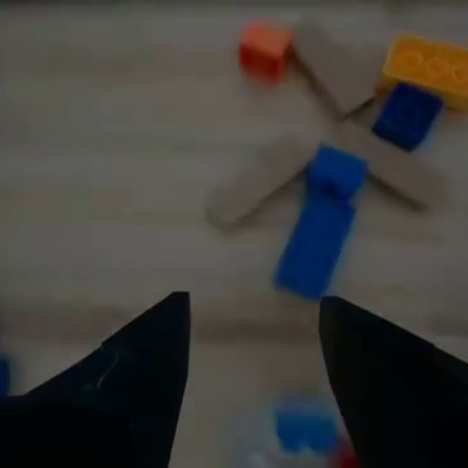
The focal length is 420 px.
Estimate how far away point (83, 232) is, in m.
0.306
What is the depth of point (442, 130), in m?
0.288
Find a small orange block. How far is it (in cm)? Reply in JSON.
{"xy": [265, 38], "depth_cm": 28.2}
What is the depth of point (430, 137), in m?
0.288
